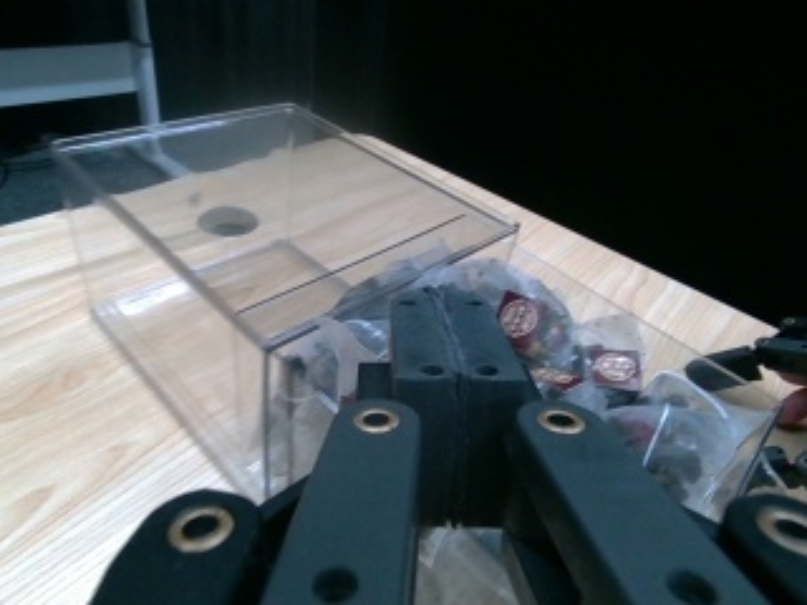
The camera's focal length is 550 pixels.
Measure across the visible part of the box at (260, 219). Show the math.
True size ≈ 18.6 cm
Opposite edges: (131, 362), (341, 131)
Size in the image = sqrt((341 - 131)^2 + (362 - 131)^2) = 312 px
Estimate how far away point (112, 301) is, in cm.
29.7
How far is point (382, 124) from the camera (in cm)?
141.7
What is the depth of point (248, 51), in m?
2.09
